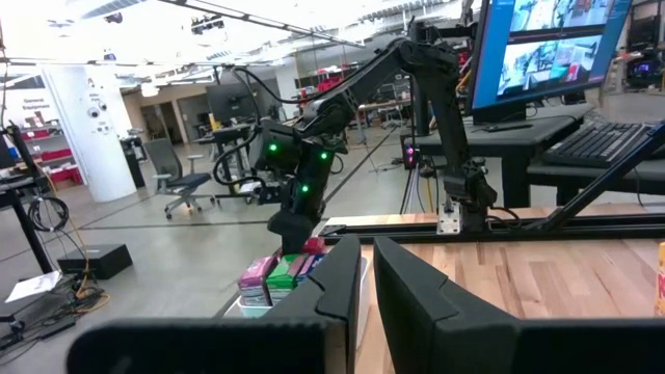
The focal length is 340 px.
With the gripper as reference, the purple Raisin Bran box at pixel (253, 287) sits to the left.
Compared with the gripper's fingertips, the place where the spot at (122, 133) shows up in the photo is higher.
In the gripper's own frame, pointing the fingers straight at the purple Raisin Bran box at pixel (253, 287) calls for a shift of 13.1 centimeters left and 24.4 centimeters down.
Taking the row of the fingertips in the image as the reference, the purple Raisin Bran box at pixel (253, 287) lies below it.
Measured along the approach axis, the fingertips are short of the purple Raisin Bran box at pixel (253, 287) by 31.2 centimeters.
